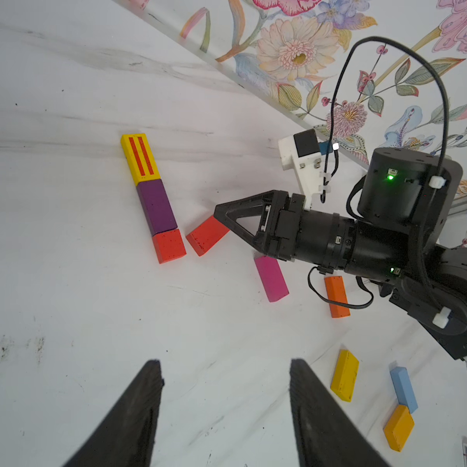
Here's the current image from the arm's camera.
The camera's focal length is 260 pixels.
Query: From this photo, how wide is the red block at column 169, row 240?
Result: 3.1 centimeters
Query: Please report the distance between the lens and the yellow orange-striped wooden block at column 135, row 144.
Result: 31.0 centimeters
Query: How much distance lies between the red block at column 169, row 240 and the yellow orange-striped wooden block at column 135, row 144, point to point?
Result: 11.5 centimeters
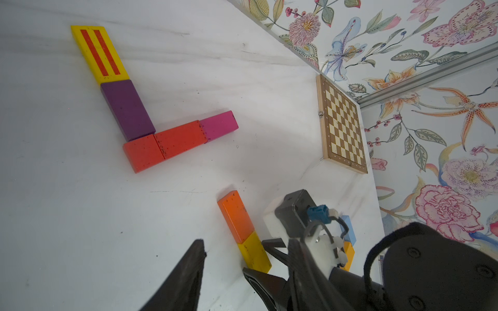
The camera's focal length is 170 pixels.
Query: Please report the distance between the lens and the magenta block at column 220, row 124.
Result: 25.1 centimeters
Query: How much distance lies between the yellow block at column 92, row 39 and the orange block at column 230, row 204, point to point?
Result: 22.8 centimeters
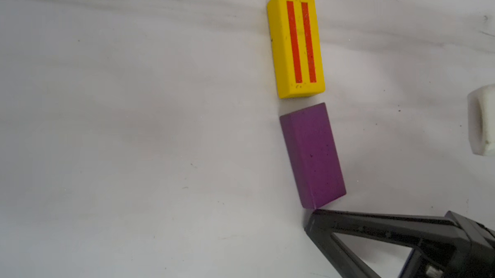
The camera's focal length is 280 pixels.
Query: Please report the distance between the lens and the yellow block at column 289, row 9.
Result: 16.9 centimeters
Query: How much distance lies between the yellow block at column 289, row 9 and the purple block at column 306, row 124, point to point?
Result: 6.6 centimeters
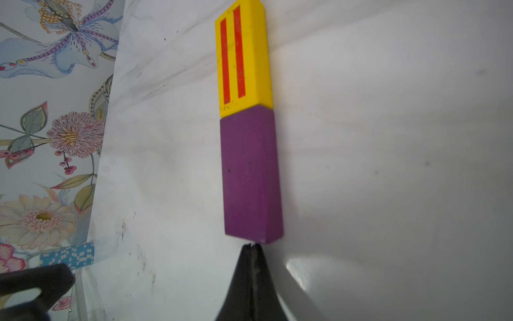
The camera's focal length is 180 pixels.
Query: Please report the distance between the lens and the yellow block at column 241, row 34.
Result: 9.0 centimeters
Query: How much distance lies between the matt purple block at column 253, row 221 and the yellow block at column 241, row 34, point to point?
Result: 8.5 centimeters
